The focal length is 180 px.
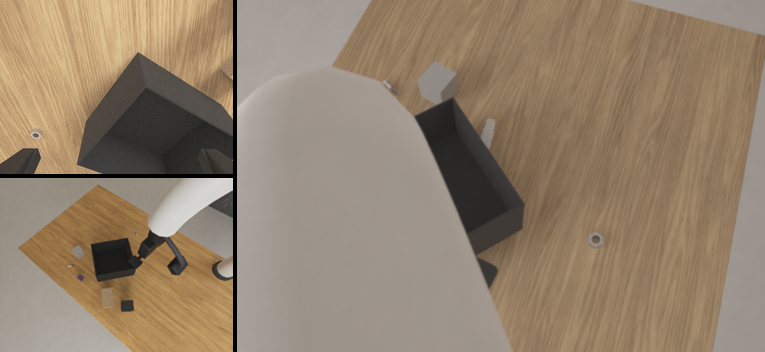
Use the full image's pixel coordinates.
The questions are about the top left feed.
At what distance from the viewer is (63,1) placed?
202 mm

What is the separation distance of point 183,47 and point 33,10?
183 millimetres

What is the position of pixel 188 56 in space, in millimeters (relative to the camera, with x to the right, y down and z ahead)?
(94, -40, 236)

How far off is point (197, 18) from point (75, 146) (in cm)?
28.4

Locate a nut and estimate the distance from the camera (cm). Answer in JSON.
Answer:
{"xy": [36, 133], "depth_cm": 30.5}

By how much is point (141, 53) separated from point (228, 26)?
0.107m

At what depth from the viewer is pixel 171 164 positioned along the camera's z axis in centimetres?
30.9

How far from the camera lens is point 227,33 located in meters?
0.219

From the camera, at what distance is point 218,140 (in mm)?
255

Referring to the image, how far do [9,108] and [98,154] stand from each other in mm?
156

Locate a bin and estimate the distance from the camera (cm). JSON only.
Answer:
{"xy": [156, 125], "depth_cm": 30.1}

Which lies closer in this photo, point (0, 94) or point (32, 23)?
point (32, 23)

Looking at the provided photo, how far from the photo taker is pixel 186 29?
0.217 m

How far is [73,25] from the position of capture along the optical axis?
216 millimetres

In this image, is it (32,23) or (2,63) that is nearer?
(32,23)

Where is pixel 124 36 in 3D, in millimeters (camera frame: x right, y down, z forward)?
(10, -62, 223)

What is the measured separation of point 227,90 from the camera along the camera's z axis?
10.39 inches

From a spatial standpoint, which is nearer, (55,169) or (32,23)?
(32,23)

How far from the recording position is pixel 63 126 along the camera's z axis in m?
0.307
